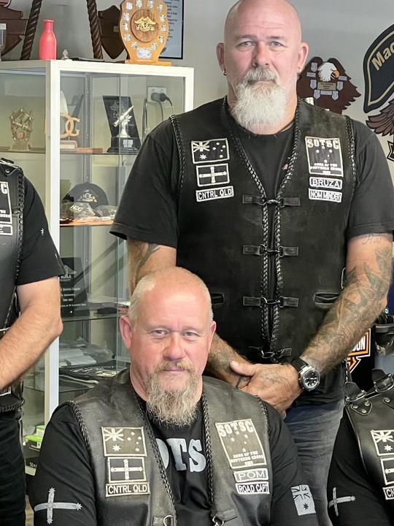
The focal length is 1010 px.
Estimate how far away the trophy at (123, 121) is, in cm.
504.7
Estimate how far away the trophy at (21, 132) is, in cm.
482.8
